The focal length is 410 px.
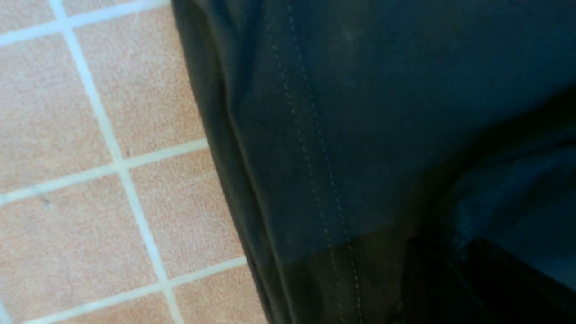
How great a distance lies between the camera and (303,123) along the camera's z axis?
11.7 centimetres

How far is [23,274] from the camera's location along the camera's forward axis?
12.0cm

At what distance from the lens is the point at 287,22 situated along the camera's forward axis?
0.11 m

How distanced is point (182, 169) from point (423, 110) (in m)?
0.07

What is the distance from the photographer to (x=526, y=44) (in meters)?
0.12

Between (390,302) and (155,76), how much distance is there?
101 millimetres

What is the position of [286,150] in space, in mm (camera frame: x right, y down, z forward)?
(-1, -5, 118)

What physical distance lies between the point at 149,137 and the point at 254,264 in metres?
0.05

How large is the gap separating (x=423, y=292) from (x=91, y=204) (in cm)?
9.4

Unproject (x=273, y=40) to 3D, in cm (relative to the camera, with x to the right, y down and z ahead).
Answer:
(-0.4, -3.4, 11.1)

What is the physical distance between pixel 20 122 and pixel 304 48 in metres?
0.08

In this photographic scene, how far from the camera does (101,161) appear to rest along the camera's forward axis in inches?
4.60

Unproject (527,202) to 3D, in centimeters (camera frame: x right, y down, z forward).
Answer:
(7.3, 1.1, 12.6)

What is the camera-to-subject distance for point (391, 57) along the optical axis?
0.383ft

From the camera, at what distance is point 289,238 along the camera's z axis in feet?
0.40

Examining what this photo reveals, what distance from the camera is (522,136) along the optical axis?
12.6 cm

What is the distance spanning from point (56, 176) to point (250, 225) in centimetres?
5.7

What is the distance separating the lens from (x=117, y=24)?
0.11 m
